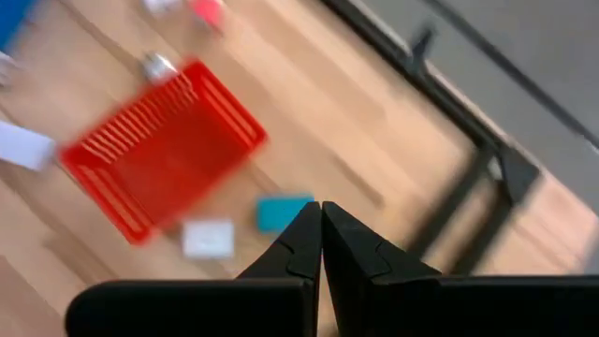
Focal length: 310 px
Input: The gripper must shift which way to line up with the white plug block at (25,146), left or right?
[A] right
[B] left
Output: B
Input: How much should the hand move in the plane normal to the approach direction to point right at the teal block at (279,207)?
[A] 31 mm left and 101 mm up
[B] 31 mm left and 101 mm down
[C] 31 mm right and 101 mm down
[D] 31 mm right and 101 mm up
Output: B
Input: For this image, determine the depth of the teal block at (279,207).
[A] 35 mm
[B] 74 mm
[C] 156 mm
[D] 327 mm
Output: D
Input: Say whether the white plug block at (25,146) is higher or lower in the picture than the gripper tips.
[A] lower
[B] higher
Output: B
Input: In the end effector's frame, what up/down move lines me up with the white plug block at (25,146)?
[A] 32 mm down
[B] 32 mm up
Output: A
